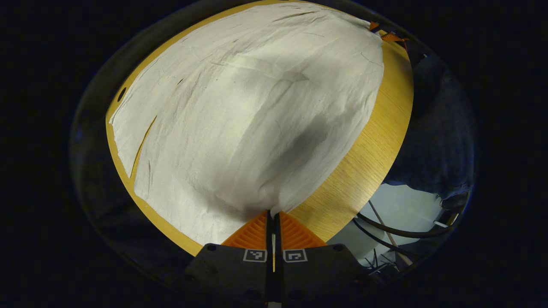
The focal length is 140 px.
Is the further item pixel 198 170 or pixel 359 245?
pixel 359 245

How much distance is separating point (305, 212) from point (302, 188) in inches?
1.35

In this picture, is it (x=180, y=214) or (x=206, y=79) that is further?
(x=180, y=214)

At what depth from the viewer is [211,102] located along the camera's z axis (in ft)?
0.435

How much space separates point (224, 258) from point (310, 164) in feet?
0.382

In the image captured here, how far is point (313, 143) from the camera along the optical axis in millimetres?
132

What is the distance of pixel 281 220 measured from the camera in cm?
12.3

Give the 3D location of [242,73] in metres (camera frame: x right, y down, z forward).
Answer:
(-0.039, -0.117, 0.127)

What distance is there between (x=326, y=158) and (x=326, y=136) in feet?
0.083

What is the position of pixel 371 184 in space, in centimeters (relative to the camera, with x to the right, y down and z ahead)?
(11.2, 2.9, 13.6)

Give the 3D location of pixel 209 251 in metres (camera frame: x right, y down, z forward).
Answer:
(-0.042, 0.064, 0.064)

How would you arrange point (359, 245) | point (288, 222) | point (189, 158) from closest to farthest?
point (288, 222)
point (189, 158)
point (359, 245)

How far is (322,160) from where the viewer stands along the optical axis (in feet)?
0.441

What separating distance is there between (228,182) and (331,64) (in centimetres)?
20.0

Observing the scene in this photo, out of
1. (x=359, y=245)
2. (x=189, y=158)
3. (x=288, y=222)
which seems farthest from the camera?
(x=359, y=245)

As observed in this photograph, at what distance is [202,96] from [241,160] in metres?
0.102

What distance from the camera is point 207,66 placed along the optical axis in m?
0.127

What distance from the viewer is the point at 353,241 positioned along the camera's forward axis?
1.150 ft

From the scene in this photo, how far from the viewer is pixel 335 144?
0.430ft

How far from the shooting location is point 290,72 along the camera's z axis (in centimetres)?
12.4

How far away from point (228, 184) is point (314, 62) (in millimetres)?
190

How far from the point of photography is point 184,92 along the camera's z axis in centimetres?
13.3
